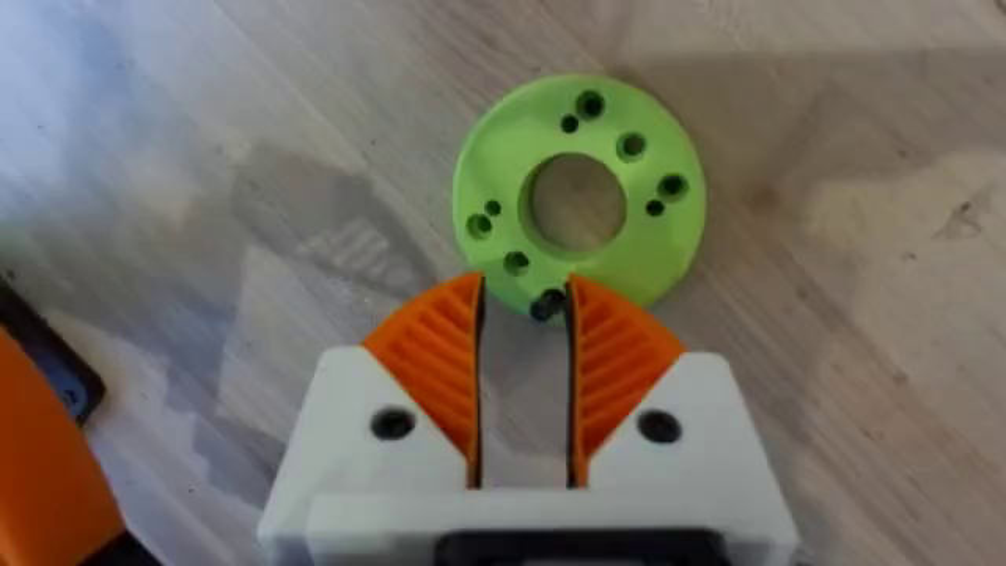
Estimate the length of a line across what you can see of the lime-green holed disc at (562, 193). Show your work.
True size ≈ 8.8 cm
Edges: (453, 203), (704, 182)
Size in pixels = √((704 − 453)² + (203 − 182)²) = 252 px
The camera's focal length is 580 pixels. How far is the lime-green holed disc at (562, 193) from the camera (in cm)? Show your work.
Depth = focal length × true size ÷ size in pixels = 580 × 8.8 ÷ 252 = 20.3 cm
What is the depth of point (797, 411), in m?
0.216
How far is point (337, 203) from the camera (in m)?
0.243
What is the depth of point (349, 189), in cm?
24.1
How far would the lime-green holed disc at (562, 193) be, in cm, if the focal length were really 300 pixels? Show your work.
Depth = focal length × true size ÷ size in pixels = 300 × 8.8 ÷ 252 = 10.5 cm
